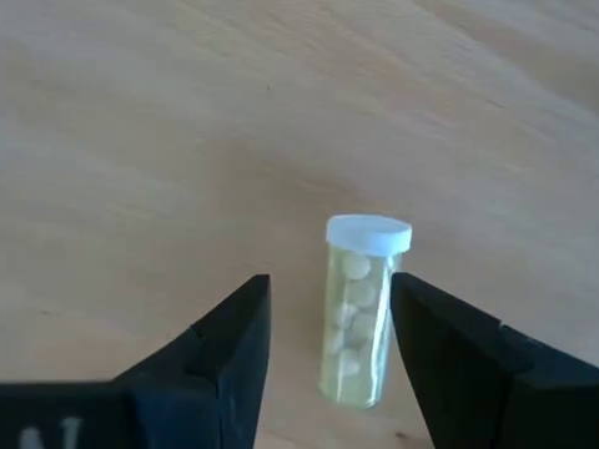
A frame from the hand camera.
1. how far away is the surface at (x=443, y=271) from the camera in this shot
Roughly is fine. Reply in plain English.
15cm or so.
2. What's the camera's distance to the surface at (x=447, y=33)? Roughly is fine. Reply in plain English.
Somewhere near 13cm.
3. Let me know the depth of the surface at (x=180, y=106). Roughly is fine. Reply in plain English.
That's 14cm.
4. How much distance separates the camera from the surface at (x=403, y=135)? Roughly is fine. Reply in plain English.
The camera is 14cm from the surface at (x=403, y=135).
